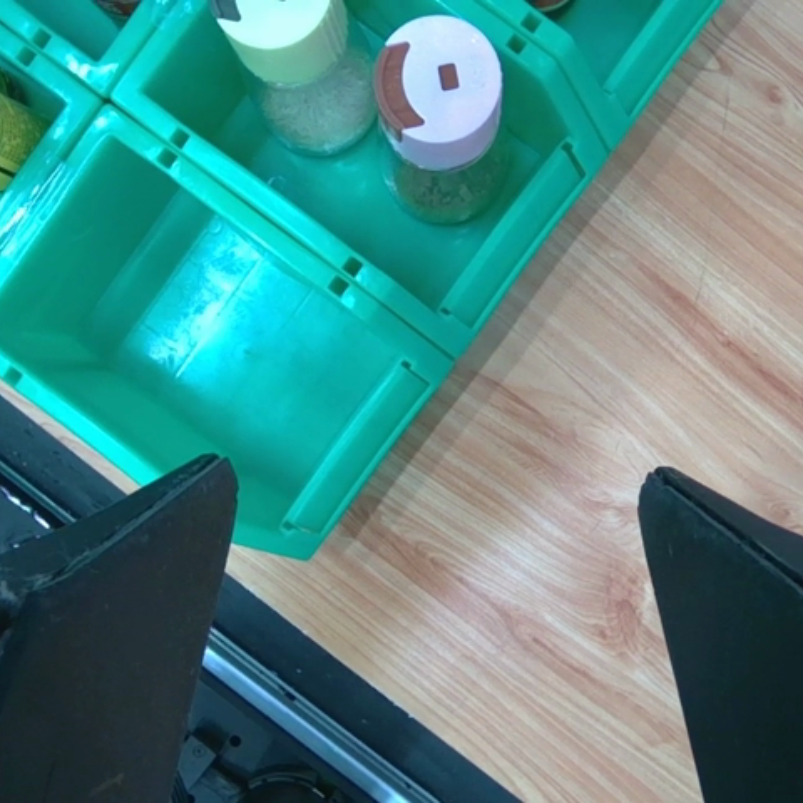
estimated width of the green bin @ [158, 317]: 11.8 cm
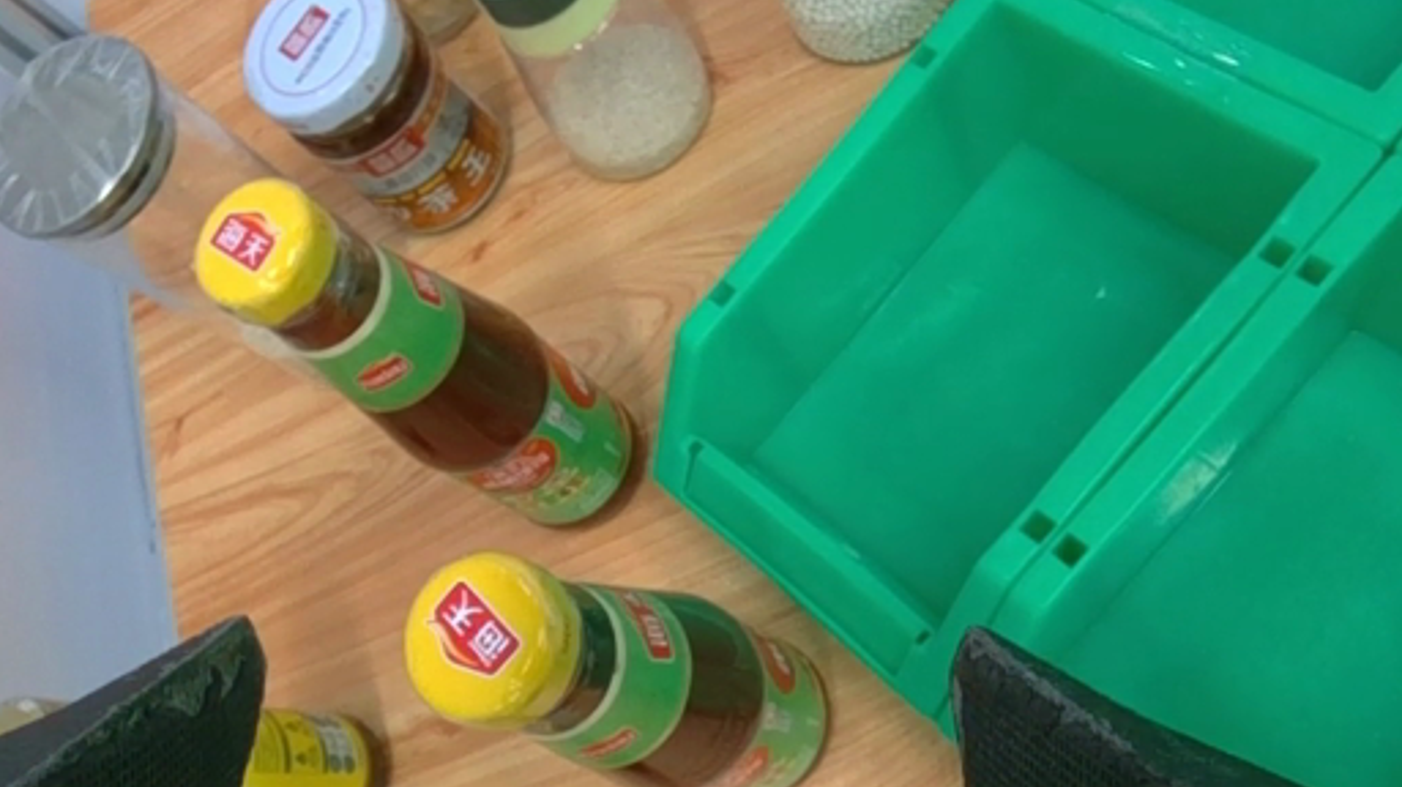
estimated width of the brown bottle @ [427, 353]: 4.3 cm
